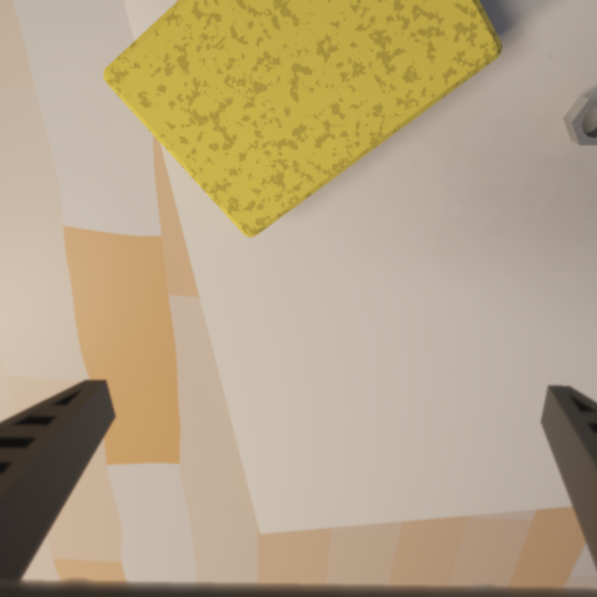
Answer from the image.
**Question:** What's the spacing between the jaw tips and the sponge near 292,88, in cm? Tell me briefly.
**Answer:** 10.6 centimeters from the fingertips.

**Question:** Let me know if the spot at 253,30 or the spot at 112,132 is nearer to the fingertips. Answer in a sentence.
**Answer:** The spot at 253,30 — that one's closer.

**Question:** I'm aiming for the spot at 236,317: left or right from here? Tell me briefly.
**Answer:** Easy: left.

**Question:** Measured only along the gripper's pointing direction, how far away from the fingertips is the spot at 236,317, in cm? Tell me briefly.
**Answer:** Estimated 12.4 centimeters.

